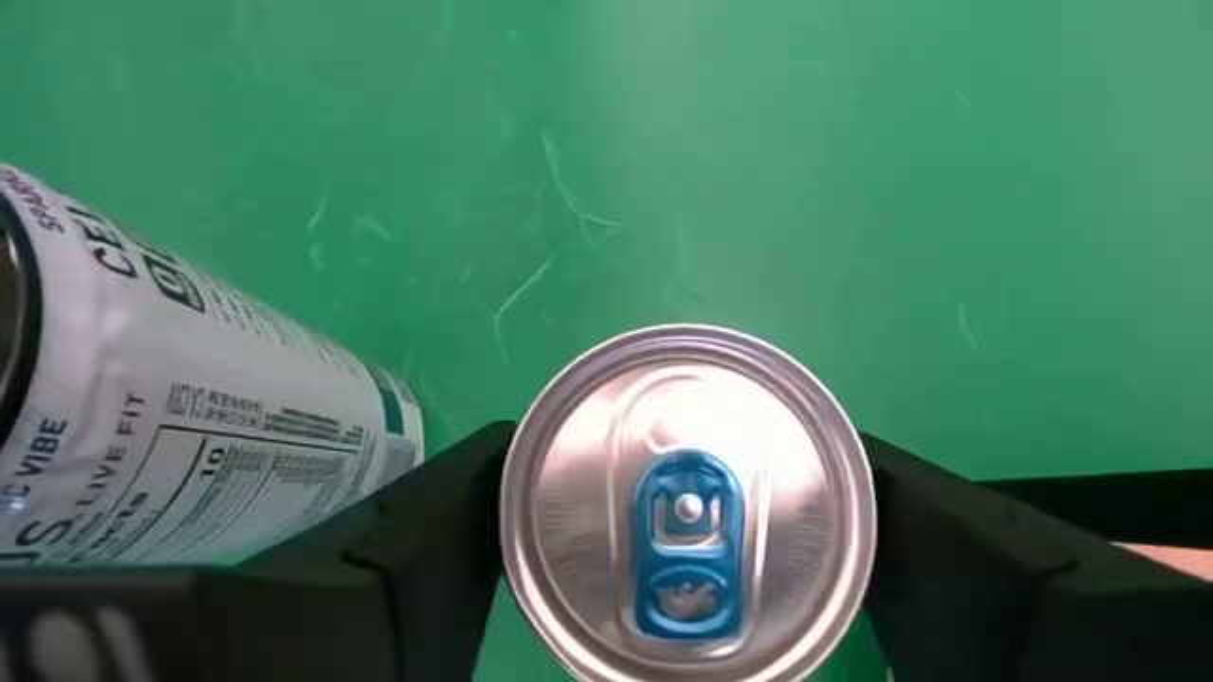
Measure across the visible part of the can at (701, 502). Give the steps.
Actual size ≈ 4.9 cm
Edge pixels: (501, 502), (874, 502)
Size in the image = 874 - 501 = 373 px
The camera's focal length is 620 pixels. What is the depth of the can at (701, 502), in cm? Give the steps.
Depth = focal length · actual size / size in the image = 620 · 4.9 / 373 = 8.1 cm
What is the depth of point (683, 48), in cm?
26.2
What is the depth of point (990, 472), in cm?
22.2
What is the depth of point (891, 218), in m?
0.245
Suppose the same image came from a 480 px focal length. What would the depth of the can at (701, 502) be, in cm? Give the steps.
Depth = focal length · actual size / size in the image = 480 · 4.9 / 373 = 6.3 cm
